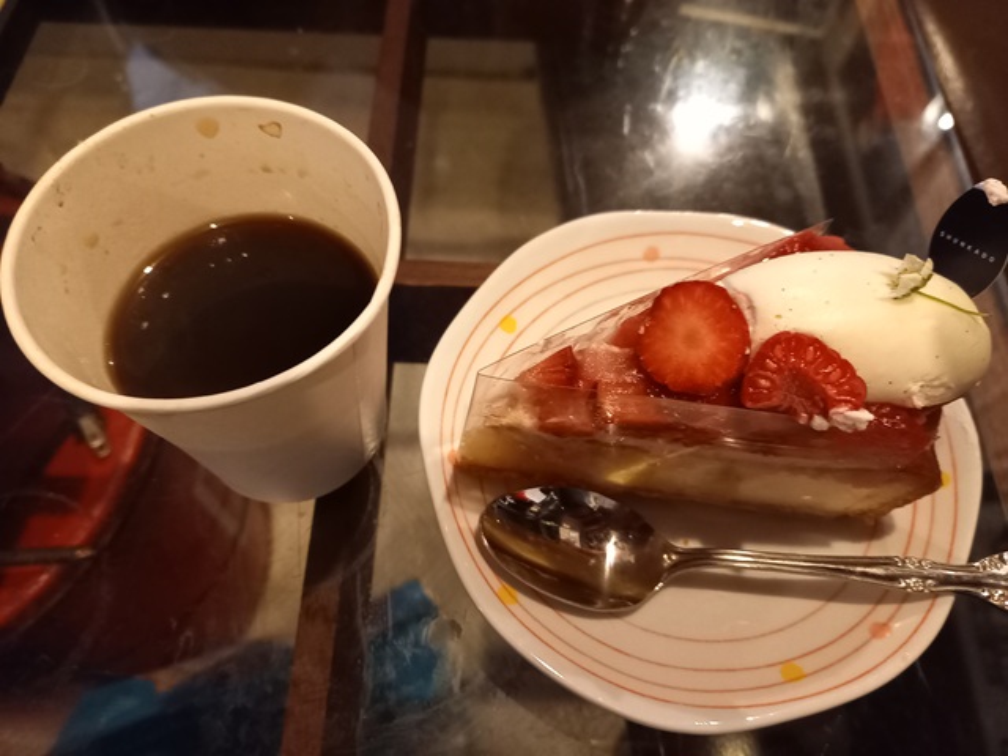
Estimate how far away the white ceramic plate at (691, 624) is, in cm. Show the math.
Opposite edges: (425, 471), (982, 471)
Real size ≈ 17.0 cm
Size in the image = 982 − 425 = 557 px
Focal length ≈ 730 px
Depth = focal length × real size / size in the image = 730 × 17.0 / 557 = 22.3 cm
